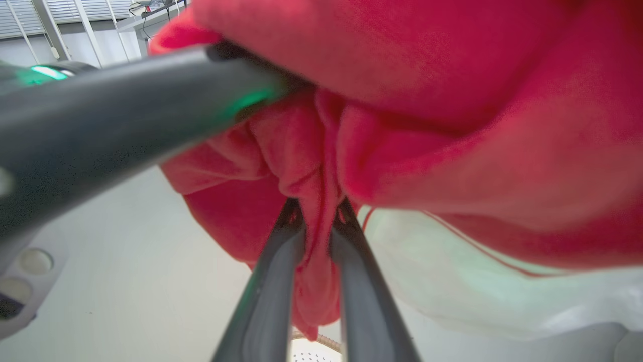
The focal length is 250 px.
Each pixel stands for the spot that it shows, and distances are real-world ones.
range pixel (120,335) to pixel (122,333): 0.5 centimeters
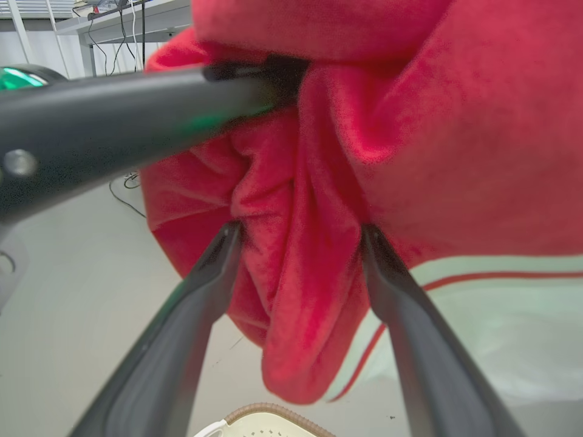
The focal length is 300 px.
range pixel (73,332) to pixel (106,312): 7.9 centimeters
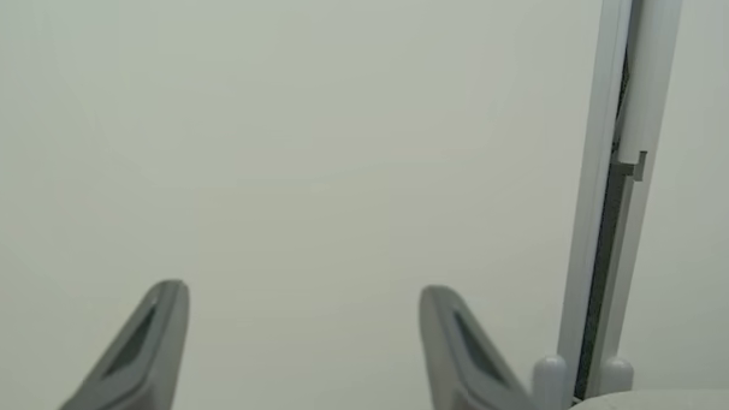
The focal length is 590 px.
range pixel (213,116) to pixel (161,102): 6.3 centimeters
